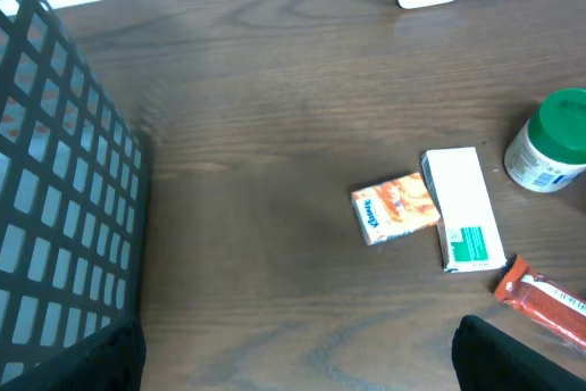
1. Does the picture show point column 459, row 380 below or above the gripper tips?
below
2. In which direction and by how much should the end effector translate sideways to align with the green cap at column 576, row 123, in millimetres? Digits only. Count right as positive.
+239
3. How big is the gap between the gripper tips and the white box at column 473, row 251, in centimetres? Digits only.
29.5
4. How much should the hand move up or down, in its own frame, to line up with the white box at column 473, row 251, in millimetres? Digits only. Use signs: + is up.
-117
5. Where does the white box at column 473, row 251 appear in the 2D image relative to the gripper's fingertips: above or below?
above
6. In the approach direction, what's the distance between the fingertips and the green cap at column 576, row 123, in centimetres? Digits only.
24.3
